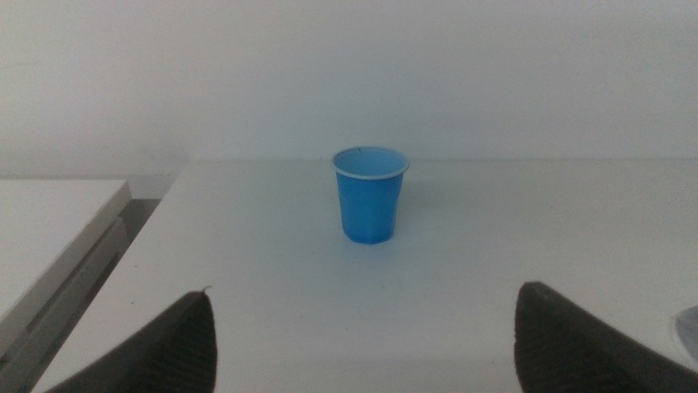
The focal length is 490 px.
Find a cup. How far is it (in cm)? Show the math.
Location: (370, 194)
Edge pixels: (370, 146), (370, 243)
Apparent size = 243 − 146 = 97 px
Physical size ≈ 9.3 cm
Distance from the camera = focal length × physical size ÷ apparent size = 490 × 9.3 ÷ 97 = 47.0 cm
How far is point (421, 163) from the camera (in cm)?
63.7
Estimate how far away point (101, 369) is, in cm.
8.2
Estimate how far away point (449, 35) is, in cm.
57.5
